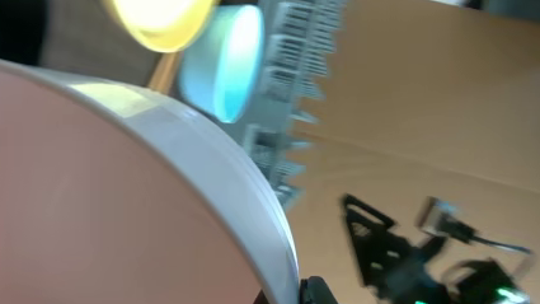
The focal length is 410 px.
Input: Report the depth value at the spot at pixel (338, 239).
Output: That's 42.1 in.
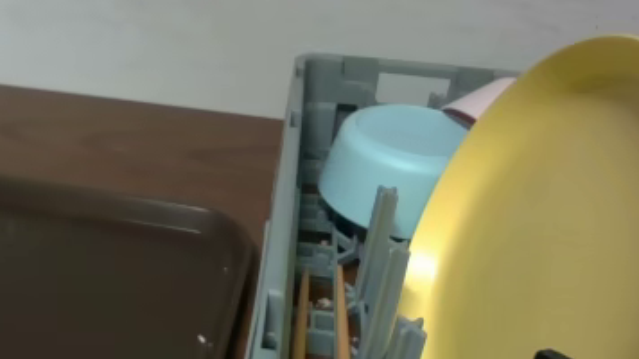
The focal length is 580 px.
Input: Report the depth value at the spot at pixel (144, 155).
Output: That's 20.0 in.
